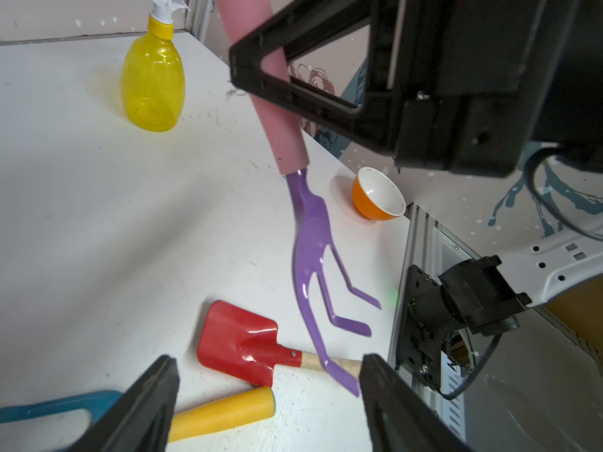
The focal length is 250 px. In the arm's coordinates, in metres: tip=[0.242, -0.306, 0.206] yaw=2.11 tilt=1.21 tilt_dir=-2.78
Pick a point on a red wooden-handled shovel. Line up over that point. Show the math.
Red wooden-handled shovel: at (238, 349)
Going straight down, the gripper lands at: (186, 414)
Gap right in the picture ≈ 0.045 m
Gap up in the picture ≈ 0.056 m
Picture right, in the arm's axes = (cos(yaw), sin(yaw)) = (cos(2.11), sin(2.11)) = (-0.513, 0.858)
Picture up, in the arm's axes = (-sin(yaw), cos(yaw)) = (-0.858, -0.513)
Move = gap right · picture right + gap up · picture up = 0.045 · (-0.513, 0.858) + 0.056 · (-0.858, -0.513) = (-0.071, 0.010) m
Target = tip + move = (0.242, -0.306) + (-0.071, 0.010) = (0.171, -0.296) m
Distance to move = √((-0.071)² + 0.010²) = 0.072 m
Lined up before moving (within 0.02 m)? 0.072 ≥ 0.02, so no
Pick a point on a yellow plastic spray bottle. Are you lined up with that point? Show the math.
Yellow plastic spray bottle: at (152, 72)
Going straight down, the gripper lands at: (186, 414)
Gap right in the picture ≈ -0.129 m
Gap up in the picture ≈ 0.345 m
Picture right, in the arm's axes = (cos(yaw), sin(yaw)) = (cos(2.11), sin(2.11)) = (-0.513, 0.858)
Picture up, in the arm's axes = (-sin(yaw), cos(yaw)) = (-0.858, -0.513)
Move = gap right · picture right + gap up · picture up = -0.129 · (-0.513, 0.858) + 0.345 · (-0.858, -0.513) = (-0.230, -0.288) m
Target = tip + move = (0.242, -0.306) + (-0.230, -0.288) = (0.012, -0.594) m
Distance to move = √((-0.230)² + (-0.288)²) = 0.369 m
Lined up (within 0.02 m)? 0.369 ≥ 0.02, so no
